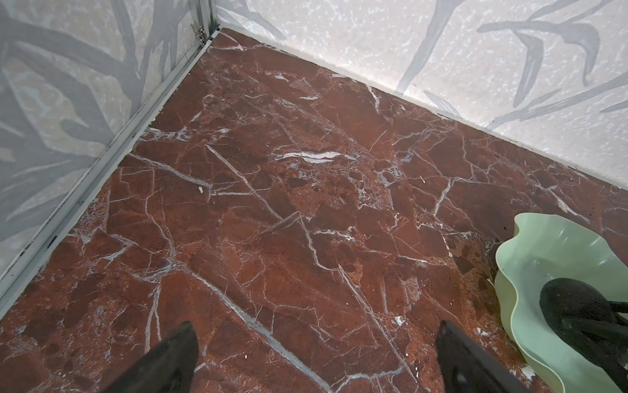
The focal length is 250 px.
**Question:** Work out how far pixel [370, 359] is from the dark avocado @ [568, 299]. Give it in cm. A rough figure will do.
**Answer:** About 23cm, straight-line.

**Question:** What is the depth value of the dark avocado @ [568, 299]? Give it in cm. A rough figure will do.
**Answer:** Roughly 28cm.

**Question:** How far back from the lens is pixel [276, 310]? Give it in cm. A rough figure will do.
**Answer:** 27cm.

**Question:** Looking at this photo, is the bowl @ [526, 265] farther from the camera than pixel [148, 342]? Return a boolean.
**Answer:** true

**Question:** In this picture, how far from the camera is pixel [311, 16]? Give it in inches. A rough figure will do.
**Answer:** Roughly 17in.

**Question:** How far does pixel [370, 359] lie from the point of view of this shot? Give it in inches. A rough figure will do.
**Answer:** Estimated at 11in.

